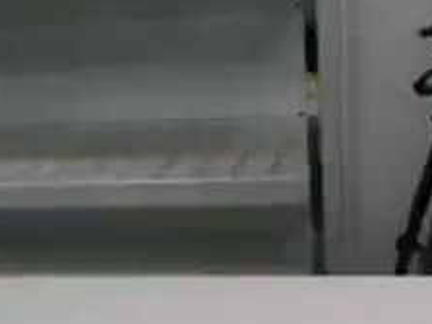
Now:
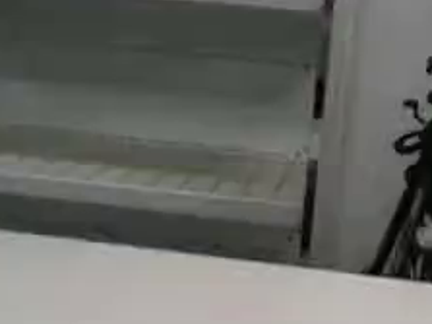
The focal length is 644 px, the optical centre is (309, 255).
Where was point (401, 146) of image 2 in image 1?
[424, 87]
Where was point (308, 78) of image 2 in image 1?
[298, 24]
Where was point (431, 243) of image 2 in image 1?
out of view
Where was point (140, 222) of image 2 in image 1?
[131, 218]
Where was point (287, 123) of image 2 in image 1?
[280, 79]
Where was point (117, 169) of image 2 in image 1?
[86, 162]
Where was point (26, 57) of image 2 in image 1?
out of view
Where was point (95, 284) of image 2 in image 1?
out of view
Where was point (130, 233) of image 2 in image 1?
[122, 232]
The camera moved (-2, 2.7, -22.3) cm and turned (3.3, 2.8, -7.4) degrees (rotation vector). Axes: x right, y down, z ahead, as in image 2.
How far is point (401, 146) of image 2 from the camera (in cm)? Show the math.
Match in image 1: (424, 87)
Lens distortion: small
Corrected for the turn = (424, 87) rotated by (-3.3, -2.8, 7.4) degrees = (408, 141)
Disparity in x = 408 - 401 = 7 px, too small to triangulate
Depth by eye ≈ 137.8 cm
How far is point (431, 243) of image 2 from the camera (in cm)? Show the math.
Match in image 1: out of view, so can't triangulate
Depth by eye ≈ 118.3 cm
